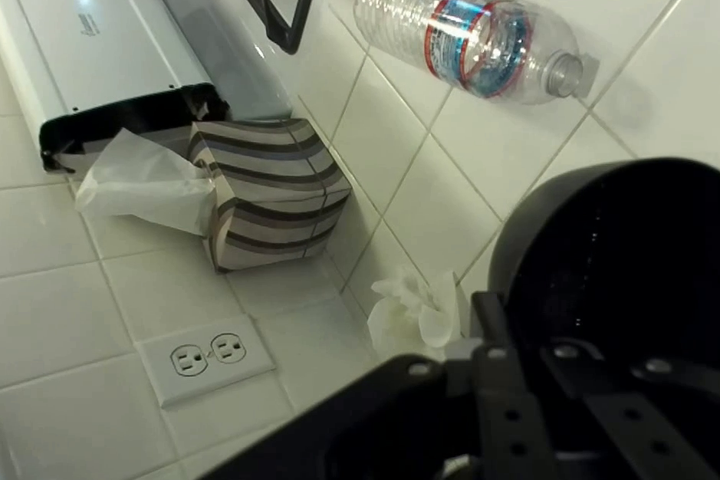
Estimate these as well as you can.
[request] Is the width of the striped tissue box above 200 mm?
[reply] no
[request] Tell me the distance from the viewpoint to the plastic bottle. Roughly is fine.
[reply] 359 mm
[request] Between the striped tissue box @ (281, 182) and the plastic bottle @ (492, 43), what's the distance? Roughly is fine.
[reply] 270 mm
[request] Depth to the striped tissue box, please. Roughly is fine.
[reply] 553 mm
